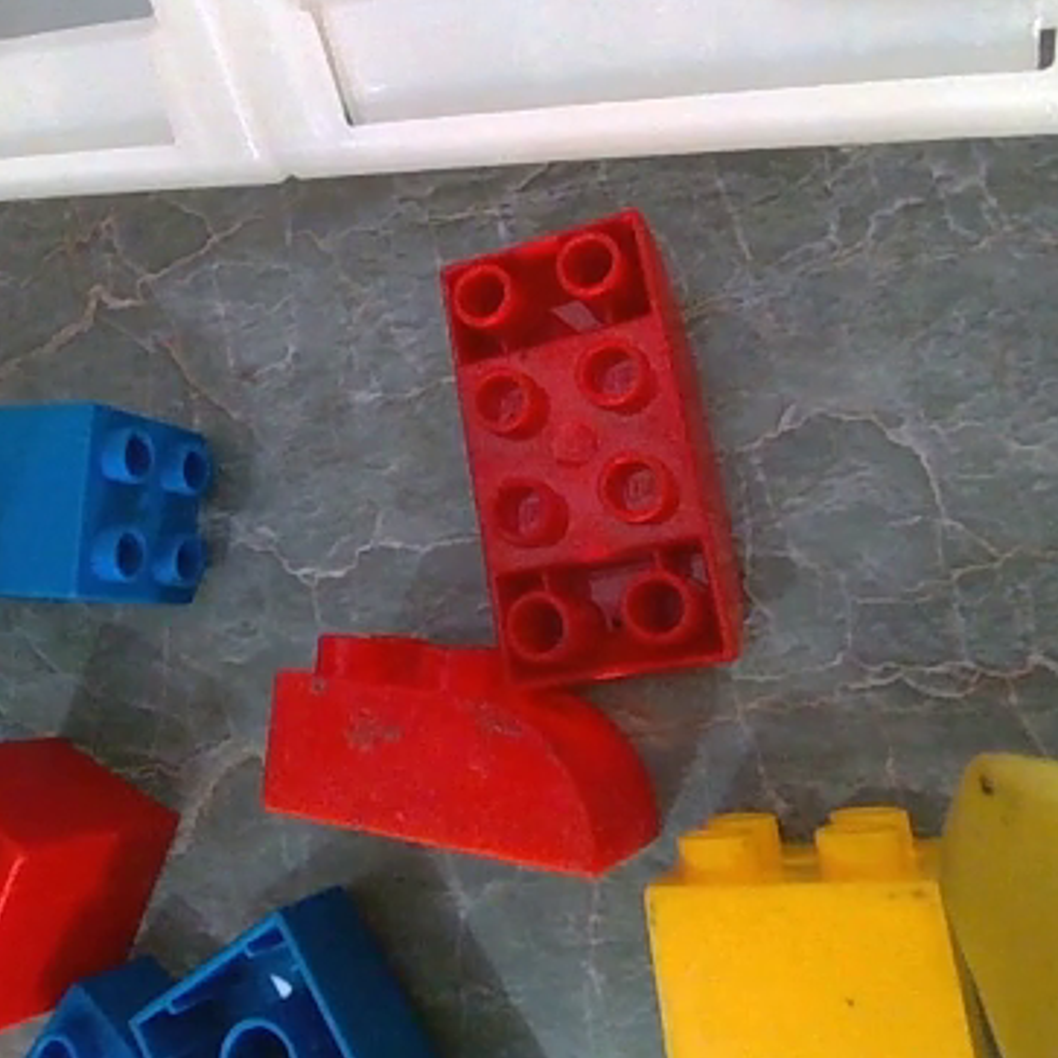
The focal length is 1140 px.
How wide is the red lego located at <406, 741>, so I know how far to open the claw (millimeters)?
Width-wise, the red lego located at <406, 741> comes in at 27 mm.

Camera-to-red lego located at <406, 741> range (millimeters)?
From the viewpoint of this photo, the red lego located at <406, 741> is 148 mm away.

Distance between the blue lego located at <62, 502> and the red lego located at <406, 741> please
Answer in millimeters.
The red lego located at <406, 741> lies at a distance from the blue lego located at <62, 502> of about 70 mm.

